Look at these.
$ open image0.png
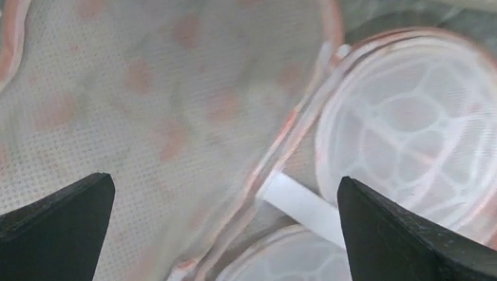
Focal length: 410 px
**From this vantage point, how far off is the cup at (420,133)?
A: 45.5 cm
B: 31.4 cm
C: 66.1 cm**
B: 31.4 cm

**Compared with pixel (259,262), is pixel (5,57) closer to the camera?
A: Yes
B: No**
A: Yes

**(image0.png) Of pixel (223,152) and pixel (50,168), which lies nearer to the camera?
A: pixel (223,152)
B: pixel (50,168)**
B: pixel (50,168)

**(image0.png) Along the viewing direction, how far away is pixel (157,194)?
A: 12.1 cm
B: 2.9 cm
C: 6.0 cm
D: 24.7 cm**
D: 24.7 cm

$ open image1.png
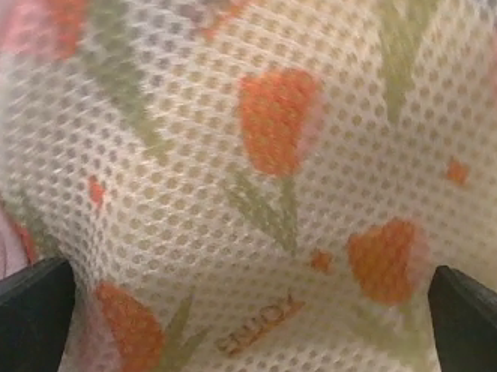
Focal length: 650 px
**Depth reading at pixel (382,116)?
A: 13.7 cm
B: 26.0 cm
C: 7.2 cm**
A: 13.7 cm

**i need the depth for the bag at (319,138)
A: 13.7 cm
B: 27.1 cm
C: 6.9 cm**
A: 13.7 cm

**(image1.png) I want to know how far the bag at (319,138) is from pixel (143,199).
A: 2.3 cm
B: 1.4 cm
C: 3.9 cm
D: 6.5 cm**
C: 3.9 cm

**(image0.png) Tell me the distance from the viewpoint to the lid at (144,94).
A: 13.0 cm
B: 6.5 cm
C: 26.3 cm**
C: 26.3 cm

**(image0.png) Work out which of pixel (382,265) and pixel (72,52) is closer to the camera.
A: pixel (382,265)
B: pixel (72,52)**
A: pixel (382,265)

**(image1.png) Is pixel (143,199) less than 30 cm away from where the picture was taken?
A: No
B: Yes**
B: Yes

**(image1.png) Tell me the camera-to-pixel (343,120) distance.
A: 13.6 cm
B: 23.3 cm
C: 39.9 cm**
A: 13.6 cm

